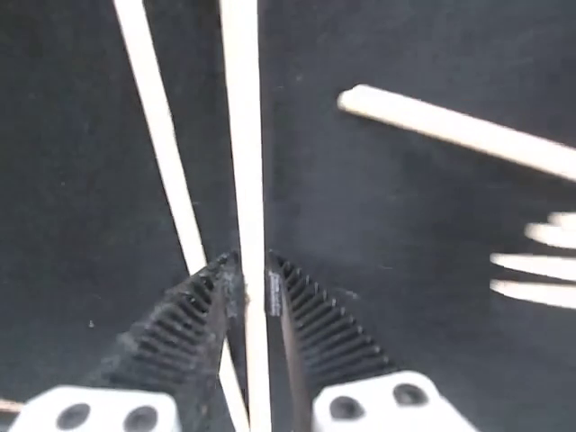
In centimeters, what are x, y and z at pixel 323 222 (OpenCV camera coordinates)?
(1.4, 0.4, 13.8)

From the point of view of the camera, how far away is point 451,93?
0.399ft

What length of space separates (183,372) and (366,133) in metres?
0.085

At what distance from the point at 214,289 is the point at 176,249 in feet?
0.106

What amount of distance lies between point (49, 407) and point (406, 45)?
121mm

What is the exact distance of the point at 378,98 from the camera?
12.3 cm

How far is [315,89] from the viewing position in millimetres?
122

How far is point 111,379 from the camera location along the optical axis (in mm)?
84

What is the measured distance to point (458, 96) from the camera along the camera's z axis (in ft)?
0.400

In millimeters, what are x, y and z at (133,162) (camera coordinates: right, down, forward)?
(-47, -15, 128)

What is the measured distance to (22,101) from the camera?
0.398 feet

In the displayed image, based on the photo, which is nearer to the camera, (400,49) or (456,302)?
(400,49)

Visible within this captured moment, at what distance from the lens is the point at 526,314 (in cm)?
15.7

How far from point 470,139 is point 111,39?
0.363 ft

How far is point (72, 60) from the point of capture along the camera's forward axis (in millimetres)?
117

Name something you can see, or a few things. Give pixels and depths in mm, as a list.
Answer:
- chopstick (240, 136): 115 mm
